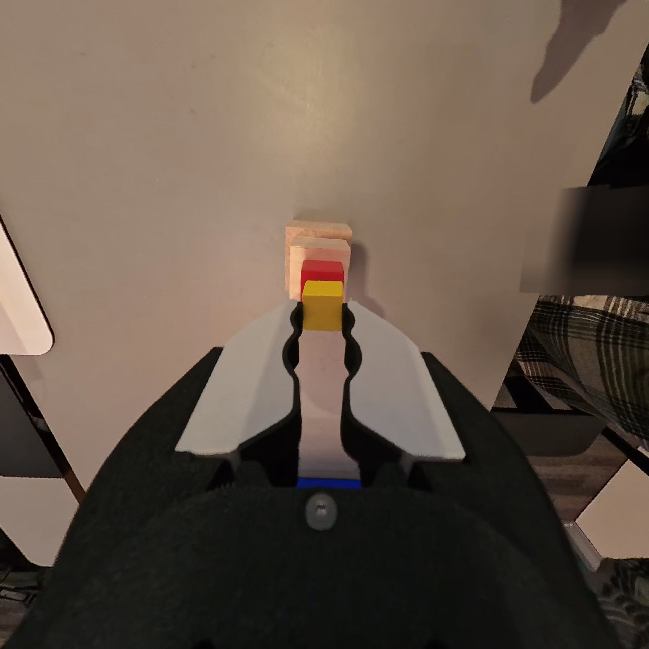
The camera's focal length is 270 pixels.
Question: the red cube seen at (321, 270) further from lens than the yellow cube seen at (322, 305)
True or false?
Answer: true

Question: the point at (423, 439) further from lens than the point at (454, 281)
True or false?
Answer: false

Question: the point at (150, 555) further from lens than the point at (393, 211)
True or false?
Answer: false

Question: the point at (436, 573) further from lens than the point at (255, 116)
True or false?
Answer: false

